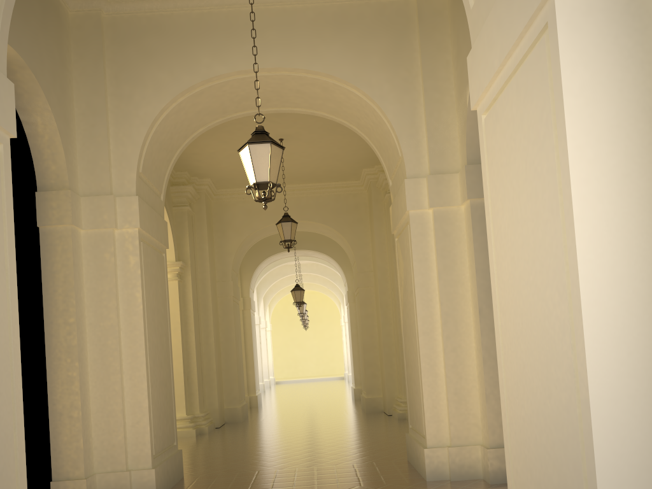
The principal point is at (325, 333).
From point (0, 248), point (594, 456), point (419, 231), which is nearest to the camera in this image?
point (594, 456)

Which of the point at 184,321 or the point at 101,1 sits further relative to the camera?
the point at 184,321

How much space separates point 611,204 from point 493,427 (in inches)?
177

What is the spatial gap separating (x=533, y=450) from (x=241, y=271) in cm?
1757

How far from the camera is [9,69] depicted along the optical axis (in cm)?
613

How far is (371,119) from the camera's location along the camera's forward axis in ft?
26.4

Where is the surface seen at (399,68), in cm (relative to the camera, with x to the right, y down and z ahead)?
(99, -357, 751)

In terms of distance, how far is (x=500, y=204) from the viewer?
3976mm

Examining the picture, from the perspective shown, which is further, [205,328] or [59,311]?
[205,328]

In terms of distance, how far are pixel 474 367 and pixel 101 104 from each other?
5972mm

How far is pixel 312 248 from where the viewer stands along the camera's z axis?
2047 cm

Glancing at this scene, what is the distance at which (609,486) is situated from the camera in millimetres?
2851

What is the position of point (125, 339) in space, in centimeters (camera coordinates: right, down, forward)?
(-262, 8, 730)

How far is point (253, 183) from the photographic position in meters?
5.69

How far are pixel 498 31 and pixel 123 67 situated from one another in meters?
5.60

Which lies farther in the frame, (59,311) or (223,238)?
(223,238)

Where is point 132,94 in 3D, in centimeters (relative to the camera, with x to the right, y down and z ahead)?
(-257, -318, 742)

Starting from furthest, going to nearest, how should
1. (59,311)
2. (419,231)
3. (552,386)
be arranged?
(419,231), (59,311), (552,386)

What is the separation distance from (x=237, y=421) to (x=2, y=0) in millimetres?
12502

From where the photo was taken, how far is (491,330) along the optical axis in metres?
7.00

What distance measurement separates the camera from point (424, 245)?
743 cm

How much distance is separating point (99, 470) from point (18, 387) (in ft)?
11.0

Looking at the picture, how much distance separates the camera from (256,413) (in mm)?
17884
